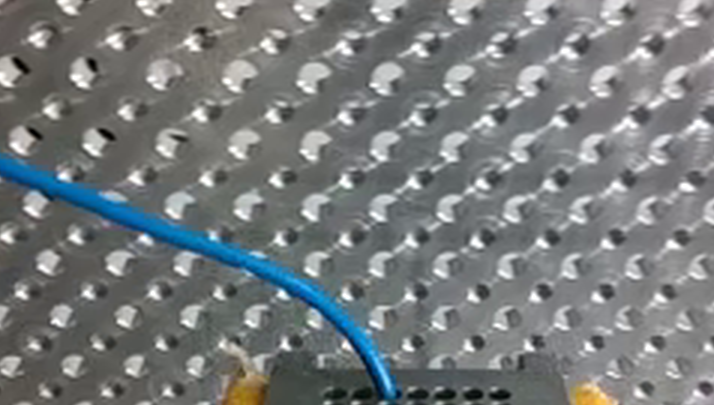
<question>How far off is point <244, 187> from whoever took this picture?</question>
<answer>About 0.266 m.</answer>
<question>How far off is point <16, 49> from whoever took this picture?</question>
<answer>About 0.248 m.</answer>
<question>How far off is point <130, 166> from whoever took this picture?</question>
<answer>About 0.264 m.</answer>
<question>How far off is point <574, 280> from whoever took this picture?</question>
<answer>About 0.279 m.</answer>
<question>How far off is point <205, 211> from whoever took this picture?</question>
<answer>About 0.270 m.</answer>
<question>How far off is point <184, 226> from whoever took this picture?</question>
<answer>About 0.272 m.</answer>
